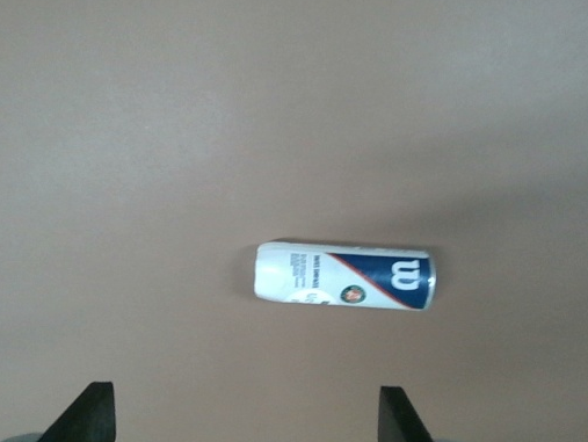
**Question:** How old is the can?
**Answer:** Can't tell from the photo.

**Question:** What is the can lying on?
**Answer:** A plain brownish-grey surface.

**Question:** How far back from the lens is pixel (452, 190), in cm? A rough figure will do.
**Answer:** 58

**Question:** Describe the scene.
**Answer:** A white and dark blue can with a red stripe lies on its side on a plain brownish-grey surface. Two dark gripper fingers show at the bottom edge of the view. Nothing else is on the surface.

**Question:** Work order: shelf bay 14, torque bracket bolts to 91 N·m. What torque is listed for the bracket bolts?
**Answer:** The listed torque is 91 N·m.

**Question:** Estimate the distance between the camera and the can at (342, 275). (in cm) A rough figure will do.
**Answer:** 53

